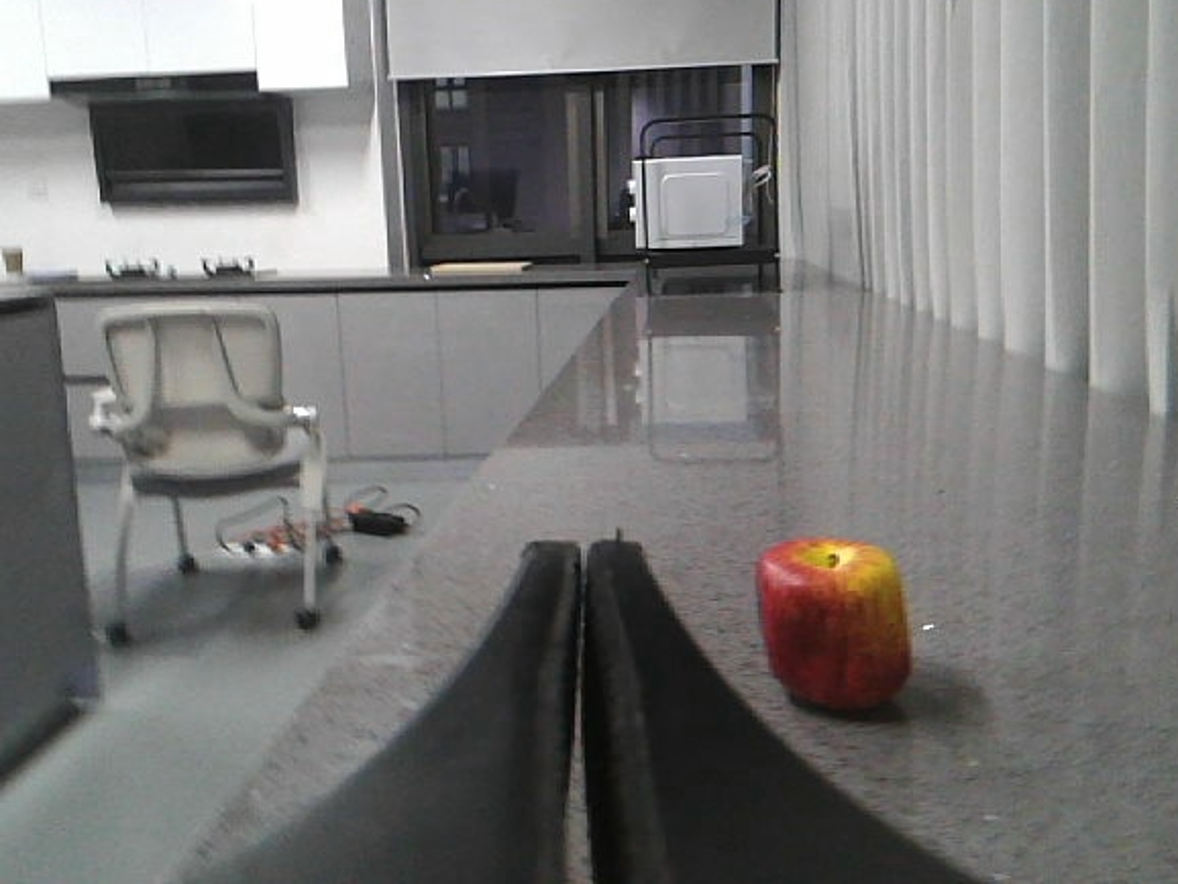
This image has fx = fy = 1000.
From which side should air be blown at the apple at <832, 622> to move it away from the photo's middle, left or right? Left.
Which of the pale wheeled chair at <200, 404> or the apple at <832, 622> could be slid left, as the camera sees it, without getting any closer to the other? The pale wheeled chair.
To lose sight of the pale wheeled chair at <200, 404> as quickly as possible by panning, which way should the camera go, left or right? Right.
